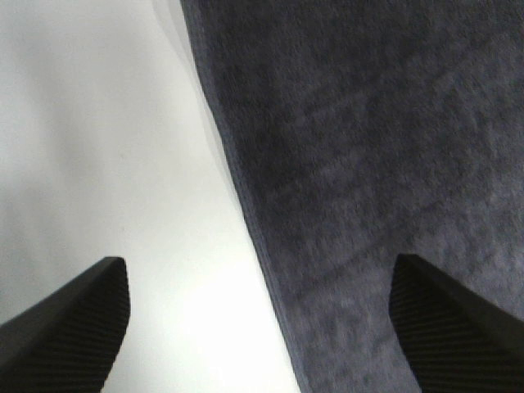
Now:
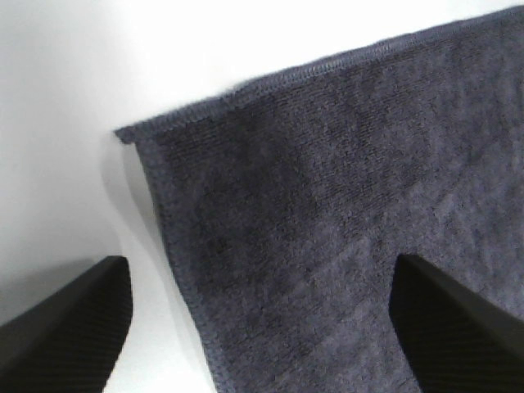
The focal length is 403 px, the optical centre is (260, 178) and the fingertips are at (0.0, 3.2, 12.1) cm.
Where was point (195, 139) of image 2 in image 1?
out of view
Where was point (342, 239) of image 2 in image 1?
[341, 90]
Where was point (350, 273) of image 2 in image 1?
[347, 121]
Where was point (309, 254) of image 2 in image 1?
[310, 96]
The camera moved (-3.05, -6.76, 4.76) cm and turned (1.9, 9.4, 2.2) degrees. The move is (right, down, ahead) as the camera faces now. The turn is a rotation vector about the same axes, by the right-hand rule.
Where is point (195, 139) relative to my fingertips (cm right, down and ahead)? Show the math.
Same point in image 1: out of view, so can't triangulate
Depth by eye ≈ 13.5 cm
Right of the camera = (x − centre x) × depth / focal length = (195 − 260) × 13.5 / 403 = -2.2 cm
Down from the camera = (y − centre y) × depth / focal length = (139 − 178) × 13.5 / 403 = -1.3 cm
Offset = (right, down, depth) − fingertips = (-2.2, -1.3, 13.5) − (0.0, 3.2, 12.1) = (-2.2, -4.5, 1.4) cm
Would the fingertips close on that exact spot? no
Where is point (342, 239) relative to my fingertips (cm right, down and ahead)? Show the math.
Same point in image 1: (341, 90)
Lens distortion: small
Corrected for the turn = (341, 90) rotated by (-1.9, -9.4, -2.2) degrees = (270, 104)
Disparity in y = 104 − 239 = -135 px
Pixels from centre = 104 − 178 = -74 px
Depth = (focal length × move down − pixels from centre × move ahead) / disparity = (403 × (-6.76) − (-74) × 4.76) / (-135) = (-2724.28 − (-352.24)) / (-135) = -2372.04 / (-135) = 17.6 cm
Right of the camera = (x − centre x) × depth / focal length = (342 − 260) × 17.6 / 403 = 3.6 cm
Down from the camera = (y − centre y) × depth / focal length = (239 − 178) × 17.6 / 403 = 2.7 cm
Offset = (right, down, depth) − fingertips = (3.6, 2.7, 17.6) − (0.0, 3.2, 12.1) = (3.6, -0.5, 5.5) cm
Would the fingertips close on that exact spot? no
